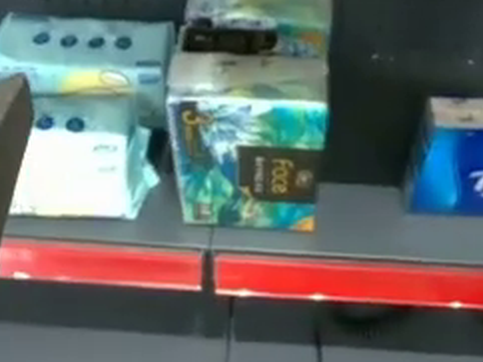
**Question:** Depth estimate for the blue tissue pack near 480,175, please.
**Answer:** That's 62.3 centimeters.

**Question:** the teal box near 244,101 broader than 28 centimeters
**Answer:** No.

